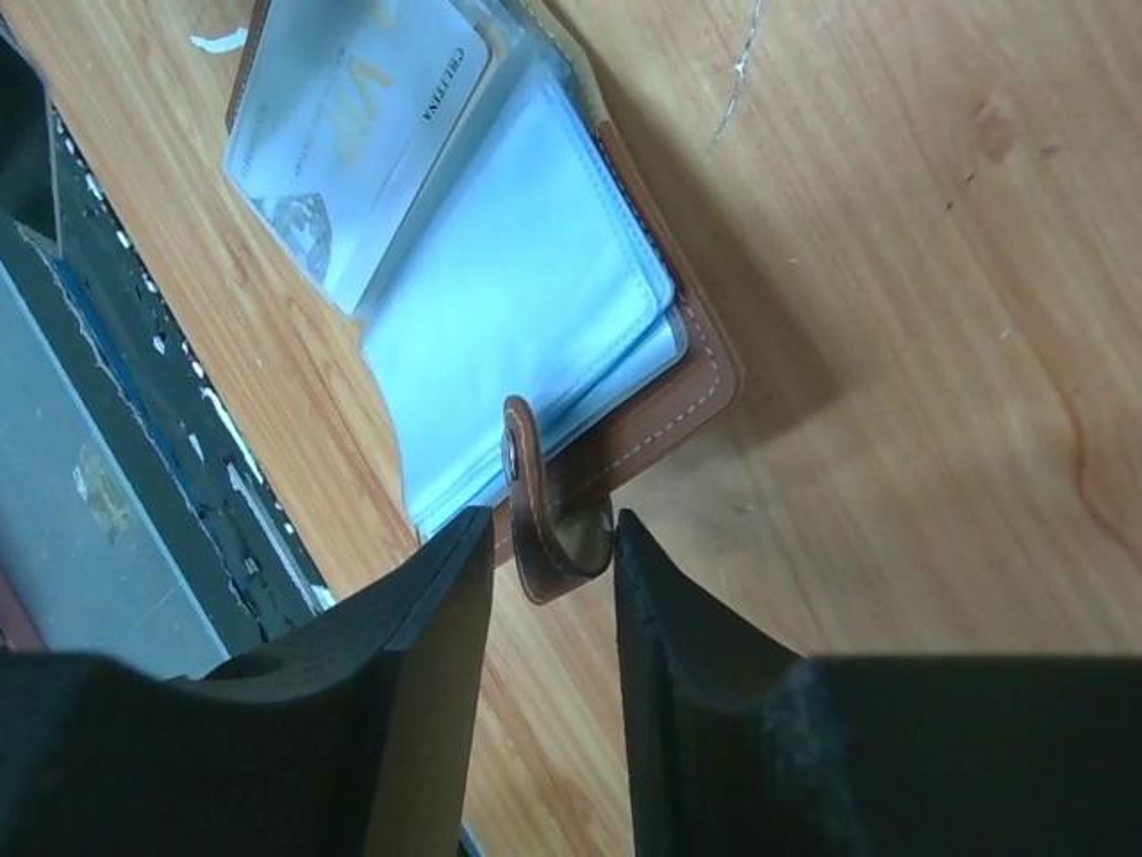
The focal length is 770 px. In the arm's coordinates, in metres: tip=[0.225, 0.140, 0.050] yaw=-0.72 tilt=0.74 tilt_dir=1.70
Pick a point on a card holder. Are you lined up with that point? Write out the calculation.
Card holder: at (639, 379)
Spot straight below the gripper: (548, 525)
Error right in the picture ≈ 0.016 m
Error up in the picture ≈ 0.032 m
Picture right, in the arm's axes = (cos(yaw), sin(yaw)) = (cos(-0.72), sin(-0.72)) = (0.752, -0.659)
Picture up, in the arm's axes = (-sin(yaw), cos(yaw)) = (0.659, 0.752)
Move = error right * picture right + error up * picture up = 0.016 * (0.752, -0.659) + 0.032 * (0.659, 0.752) = (0.033, 0.014) m
New position = tip + move = (0.225, 0.140) + (0.033, 0.014) = (0.258, 0.154) m
Length of the move = sqrt(0.033^2 + 0.014^2) = 0.036 m
Lined up (within 0.02 m)? 0.036 >= 0.02, so no
